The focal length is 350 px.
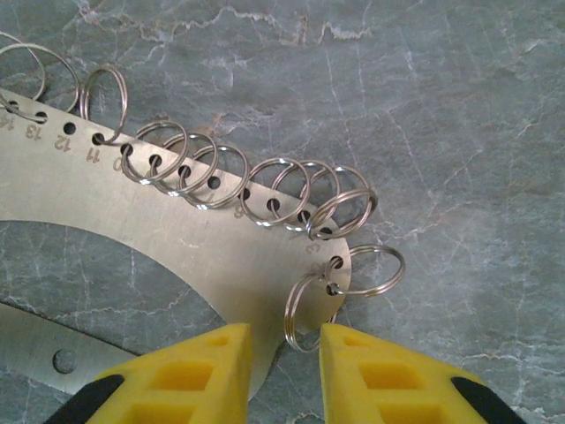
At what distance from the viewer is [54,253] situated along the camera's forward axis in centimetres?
11.2

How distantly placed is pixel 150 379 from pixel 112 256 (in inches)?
2.34

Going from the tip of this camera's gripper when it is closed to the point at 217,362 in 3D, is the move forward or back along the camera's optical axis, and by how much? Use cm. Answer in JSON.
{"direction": "back", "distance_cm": 2.4}

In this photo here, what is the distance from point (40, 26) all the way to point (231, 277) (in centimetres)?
10.6

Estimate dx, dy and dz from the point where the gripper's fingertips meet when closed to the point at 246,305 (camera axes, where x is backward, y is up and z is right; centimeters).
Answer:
(-1.6, 0.5, -1.3)

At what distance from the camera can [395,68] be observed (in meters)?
0.113

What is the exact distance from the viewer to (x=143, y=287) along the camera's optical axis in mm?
111

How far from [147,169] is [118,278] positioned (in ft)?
0.120

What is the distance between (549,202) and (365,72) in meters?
0.073

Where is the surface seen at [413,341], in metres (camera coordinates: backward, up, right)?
(-0.109, -0.042, 0.041)

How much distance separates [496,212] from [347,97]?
0.061 m

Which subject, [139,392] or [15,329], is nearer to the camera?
[139,392]

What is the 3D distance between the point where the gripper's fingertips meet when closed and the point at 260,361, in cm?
2.2

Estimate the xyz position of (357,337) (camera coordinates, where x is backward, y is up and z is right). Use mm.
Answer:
(-80, -30, 17)

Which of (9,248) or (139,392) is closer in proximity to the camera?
(139,392)

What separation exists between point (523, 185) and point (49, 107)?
156mm

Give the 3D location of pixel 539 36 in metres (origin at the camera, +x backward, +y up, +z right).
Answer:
(-0.113, 0.057, 0.083)

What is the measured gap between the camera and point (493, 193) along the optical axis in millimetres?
111

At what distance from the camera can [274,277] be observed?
0.110 m

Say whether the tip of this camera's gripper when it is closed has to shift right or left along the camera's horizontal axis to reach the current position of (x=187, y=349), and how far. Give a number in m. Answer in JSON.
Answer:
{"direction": "left", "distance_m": 0.022}

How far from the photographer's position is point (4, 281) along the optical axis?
0.112 metres

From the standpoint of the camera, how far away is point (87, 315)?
11.1 centimetres

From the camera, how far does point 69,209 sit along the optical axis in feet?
0.365

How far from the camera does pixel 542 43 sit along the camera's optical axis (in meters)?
0.112

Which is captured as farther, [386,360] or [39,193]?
[39,193]
